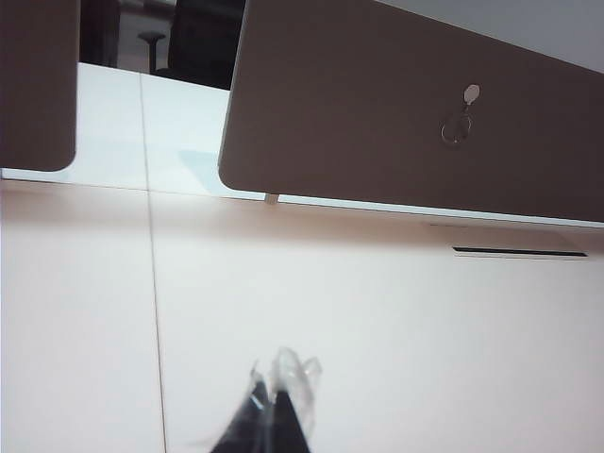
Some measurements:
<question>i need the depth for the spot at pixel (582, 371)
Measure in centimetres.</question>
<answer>55.9cm</answer>
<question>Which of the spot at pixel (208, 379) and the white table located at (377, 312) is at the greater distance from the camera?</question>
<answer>The white table located at (377, 312)</answer>
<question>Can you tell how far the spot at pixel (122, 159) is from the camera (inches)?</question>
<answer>28.9in</answer>
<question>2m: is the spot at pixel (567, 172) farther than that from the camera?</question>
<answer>No</answer>
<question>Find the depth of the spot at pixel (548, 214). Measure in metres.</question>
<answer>0.988m</answer>
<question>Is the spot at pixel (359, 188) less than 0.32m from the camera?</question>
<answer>No</answer>
